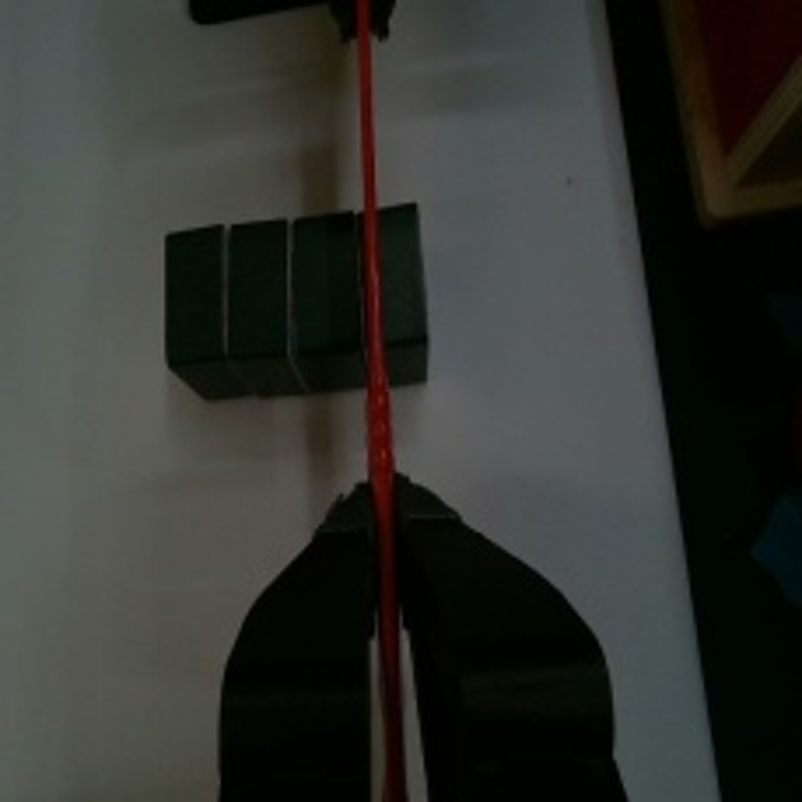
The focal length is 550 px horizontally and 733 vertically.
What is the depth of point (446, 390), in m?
0.181
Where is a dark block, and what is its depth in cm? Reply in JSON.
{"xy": [197, 351], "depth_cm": 16.1}
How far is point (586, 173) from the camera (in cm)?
18.8
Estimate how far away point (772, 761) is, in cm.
15.7
